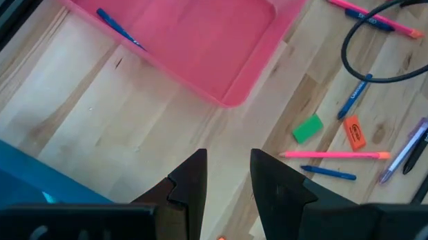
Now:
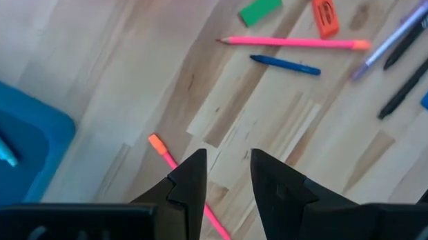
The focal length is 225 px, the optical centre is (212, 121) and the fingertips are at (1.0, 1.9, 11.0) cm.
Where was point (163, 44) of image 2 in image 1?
[233, 157]
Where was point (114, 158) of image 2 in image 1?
out of view
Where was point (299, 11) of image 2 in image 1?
[335, 130]
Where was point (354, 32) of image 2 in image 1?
[376, 145]
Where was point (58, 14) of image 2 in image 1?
[153, 134]
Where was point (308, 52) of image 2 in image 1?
[344, 162]
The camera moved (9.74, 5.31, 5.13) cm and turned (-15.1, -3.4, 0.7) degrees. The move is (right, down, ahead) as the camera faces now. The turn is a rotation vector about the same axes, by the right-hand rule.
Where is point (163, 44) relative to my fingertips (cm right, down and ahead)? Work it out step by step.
In image 1: (233, 157)
Lens distortion: small
Without the rotation = (233, 157) rotated by (15.1, 3.4, -0.7) degrees = (247, 97)
Disparity in x = 247 - 163 = 84 px
Pixels from centre = 247 - 212 = 35 px
Depth = (focal length * move right - pixels from centre * move ahead) / disparity = (225 * 9.74 - 35 * 5.13) / 84 = (2191.5 - 179.55) / 84 = 2011.95 / 84 = 24.0 cm
Right of the camera = (x - centre x) * depth / focal length = (163 - 212) * 24.0 / 225 = -5.2 cm
Down from the camera = (y - centre y) * depth / focal length = (44 - 121) * 24.0 / 225 = -8.2 cm
From the fingertips = (right, down, depth) - fingertips = (-5.2, -8.2, 24.0) - (1.0, 1.9, 11.0) = (-6.2, -10.1, 13.0) cm
Would the fingertips close on that exact spot? no
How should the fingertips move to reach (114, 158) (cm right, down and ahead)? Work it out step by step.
In image 1: out of view, so can't triangulate
Estimated depth ~ 25.8 cm
Right of the camera = (x - centre x) * depth / focal length = (114 - 212) * 25.8 / 225 = -11.2 cm
Down from the camera = (y - centre y) * depth / focal length = (158 - 121) * 25.8 / 225 = 4.2 cm
From the fingertips = (right, down, depth) - fingertips = (-11.2, 4.2, 25.8) - (1.0, 1.9, 11.0) = (-12.2, 2.3, 14.8) cm
Would the fingertips close on that exact spot? no
